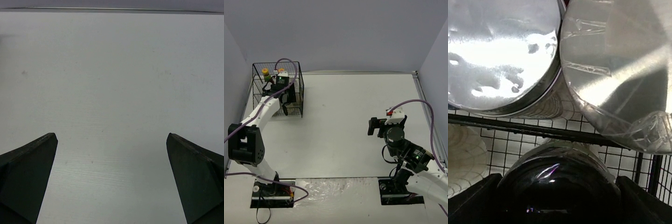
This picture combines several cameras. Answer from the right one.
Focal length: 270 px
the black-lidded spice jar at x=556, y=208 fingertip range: 4.6 cm
